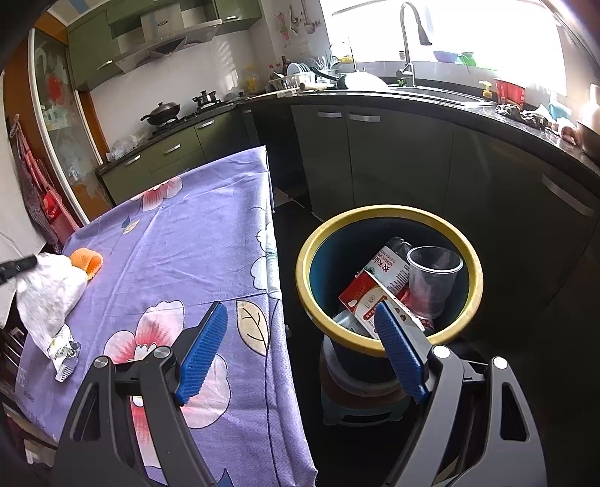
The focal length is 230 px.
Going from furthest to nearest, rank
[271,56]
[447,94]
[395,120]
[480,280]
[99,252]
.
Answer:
[271,56] → [447,94] → [395,120] → [99,252] → [480,280]

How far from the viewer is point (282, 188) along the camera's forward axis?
170.3cm

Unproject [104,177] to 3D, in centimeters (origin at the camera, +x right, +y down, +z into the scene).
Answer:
(-155.2, -56.0, 131.2)

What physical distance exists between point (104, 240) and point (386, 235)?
57.2cm

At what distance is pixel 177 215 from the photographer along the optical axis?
361 mm

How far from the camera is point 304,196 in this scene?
1400 mm

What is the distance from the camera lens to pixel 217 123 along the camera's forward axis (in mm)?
1594

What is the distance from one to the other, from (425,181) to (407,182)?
0.07m

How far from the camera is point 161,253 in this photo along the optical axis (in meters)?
0.28

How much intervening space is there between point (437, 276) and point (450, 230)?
0.08 m

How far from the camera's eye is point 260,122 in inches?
54.40

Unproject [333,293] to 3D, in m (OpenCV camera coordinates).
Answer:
(0.057, 0.075, 0.362)

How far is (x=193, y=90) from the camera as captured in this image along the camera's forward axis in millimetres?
1689

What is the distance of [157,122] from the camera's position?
4.975 feet

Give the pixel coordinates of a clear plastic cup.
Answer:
(435, 277)

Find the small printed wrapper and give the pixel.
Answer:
(62, 350)

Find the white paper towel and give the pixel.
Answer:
[49,288]

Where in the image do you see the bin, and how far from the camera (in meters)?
(390,215), 0.333 meters

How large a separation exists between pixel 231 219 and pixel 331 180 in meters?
0.81

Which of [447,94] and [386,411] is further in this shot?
[447,94]

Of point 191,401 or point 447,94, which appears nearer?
point 191,401
